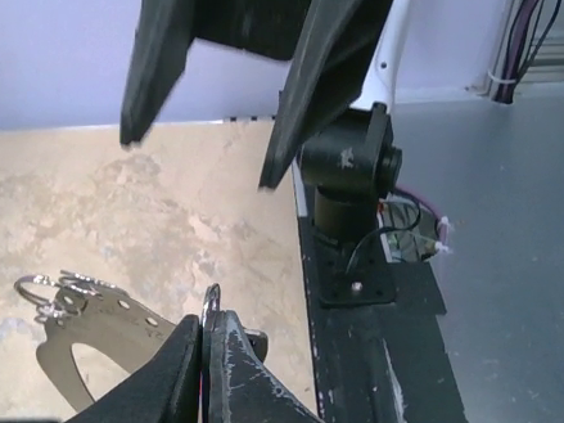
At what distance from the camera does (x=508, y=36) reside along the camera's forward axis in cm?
74.3

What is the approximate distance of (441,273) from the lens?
21.50 inches

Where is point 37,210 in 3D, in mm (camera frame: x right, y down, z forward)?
(-285, -2, 624)

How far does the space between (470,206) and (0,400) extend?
504 millimetres

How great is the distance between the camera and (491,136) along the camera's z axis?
0.724 m

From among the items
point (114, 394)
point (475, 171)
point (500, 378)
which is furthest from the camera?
point (475, 171)

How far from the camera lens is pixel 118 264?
560 millimetres

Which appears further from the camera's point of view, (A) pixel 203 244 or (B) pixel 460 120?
(B) pixel 460 120

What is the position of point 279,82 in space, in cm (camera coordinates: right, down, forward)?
(-0.5, -18.0, 78.3)

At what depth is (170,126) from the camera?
29.95 inches

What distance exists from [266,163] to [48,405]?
1.256ft

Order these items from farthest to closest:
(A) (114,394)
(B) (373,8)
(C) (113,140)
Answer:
1. (C) (113,140)
2. (B) (373,8)
3. (A) (114,394)

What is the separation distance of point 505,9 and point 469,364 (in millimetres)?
480

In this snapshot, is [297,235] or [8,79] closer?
[297,235]

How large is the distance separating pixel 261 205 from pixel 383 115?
0.697ft

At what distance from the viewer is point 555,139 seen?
0.719 meters

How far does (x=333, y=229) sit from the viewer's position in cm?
53.7

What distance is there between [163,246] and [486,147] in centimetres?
41.6

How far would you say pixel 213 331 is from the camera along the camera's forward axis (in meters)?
0.130

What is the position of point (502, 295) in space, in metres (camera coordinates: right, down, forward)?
(0.204, 0.078, 0.525)

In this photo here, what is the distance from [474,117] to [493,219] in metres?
0.206

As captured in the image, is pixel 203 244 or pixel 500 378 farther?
pixel 203 244

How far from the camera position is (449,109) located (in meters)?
0.776
